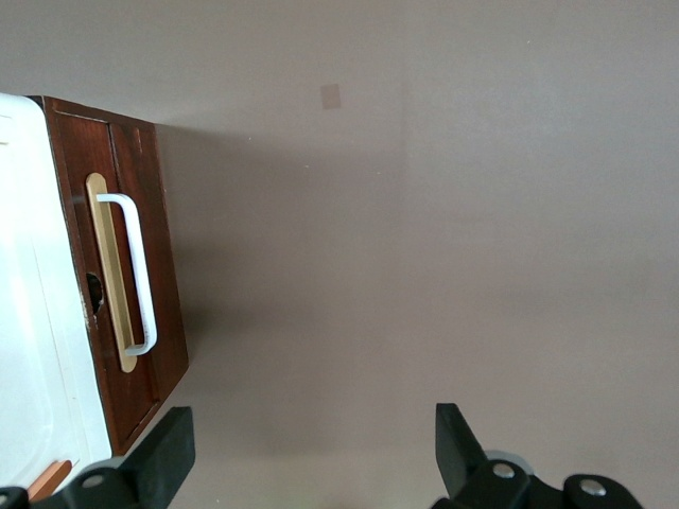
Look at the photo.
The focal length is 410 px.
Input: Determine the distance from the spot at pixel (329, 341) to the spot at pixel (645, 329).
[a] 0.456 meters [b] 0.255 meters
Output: a
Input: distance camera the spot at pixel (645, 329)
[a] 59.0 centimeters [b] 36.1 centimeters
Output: a
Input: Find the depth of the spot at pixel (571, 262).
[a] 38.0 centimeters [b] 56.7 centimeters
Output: b
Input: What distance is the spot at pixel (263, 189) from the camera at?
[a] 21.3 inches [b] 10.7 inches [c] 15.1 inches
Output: a
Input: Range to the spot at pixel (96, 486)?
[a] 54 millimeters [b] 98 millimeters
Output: b
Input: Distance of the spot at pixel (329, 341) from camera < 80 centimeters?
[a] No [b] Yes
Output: b
